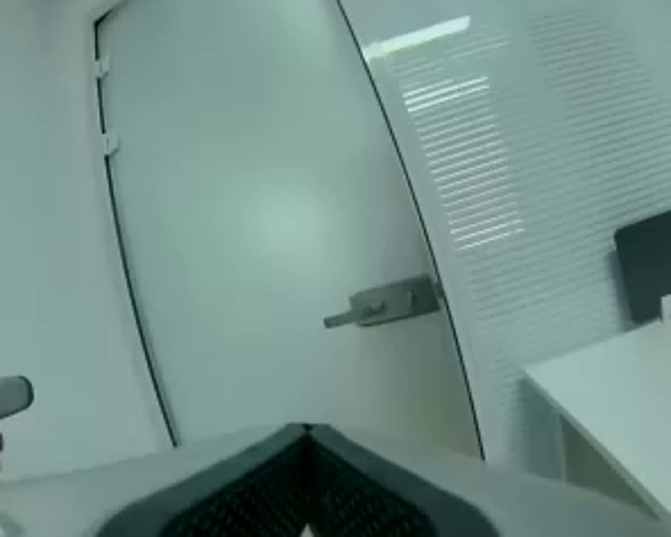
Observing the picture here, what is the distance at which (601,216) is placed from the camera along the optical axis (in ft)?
2.291

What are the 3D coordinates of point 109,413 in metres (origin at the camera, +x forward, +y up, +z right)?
(0.865, -0.441, -0.664)

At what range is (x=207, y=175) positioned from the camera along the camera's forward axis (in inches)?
34.05

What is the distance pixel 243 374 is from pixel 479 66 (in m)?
0.987

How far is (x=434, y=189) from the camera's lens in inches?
30.22

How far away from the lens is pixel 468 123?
0.749 m

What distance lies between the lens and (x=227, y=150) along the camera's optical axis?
0.851 m

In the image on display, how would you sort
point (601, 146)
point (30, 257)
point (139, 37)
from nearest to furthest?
point (601, 146)
point (30, 257)
point (139, 37)

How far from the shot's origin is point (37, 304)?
774 mm

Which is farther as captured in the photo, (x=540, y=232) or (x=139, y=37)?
(x=139, y=37)

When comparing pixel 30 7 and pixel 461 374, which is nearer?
pixel 461 374

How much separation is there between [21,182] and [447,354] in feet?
4.352

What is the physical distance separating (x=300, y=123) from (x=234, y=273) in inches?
16.45

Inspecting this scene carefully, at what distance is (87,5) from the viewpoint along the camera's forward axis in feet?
3.016

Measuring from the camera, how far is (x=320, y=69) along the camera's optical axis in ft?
2.616

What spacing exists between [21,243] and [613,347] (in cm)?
154.2

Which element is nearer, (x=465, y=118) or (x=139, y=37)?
(x=465, y=118)

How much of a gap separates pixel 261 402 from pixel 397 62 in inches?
37.05

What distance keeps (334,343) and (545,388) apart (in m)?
0.467

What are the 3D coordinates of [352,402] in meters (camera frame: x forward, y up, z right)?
(0.816, -0.328, 0.043)

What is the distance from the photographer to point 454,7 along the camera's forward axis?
29.03 inches

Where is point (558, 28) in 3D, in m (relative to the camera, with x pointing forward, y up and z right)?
(0.688, 0.611, 0.588)

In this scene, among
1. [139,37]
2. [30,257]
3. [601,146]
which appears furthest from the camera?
[139,37]
